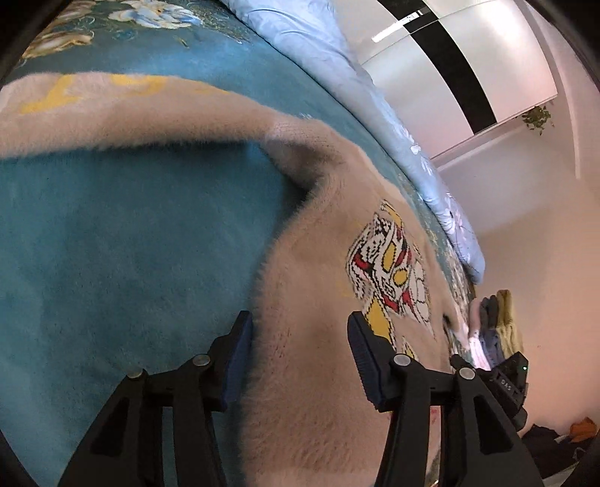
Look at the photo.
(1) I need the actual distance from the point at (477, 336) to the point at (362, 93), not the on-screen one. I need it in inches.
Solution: Somewhere around 31.6 in.
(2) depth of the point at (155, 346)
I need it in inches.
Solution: Roughly 3.3 in.
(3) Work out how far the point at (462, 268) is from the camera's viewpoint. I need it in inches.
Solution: The depth is 33.4 in.
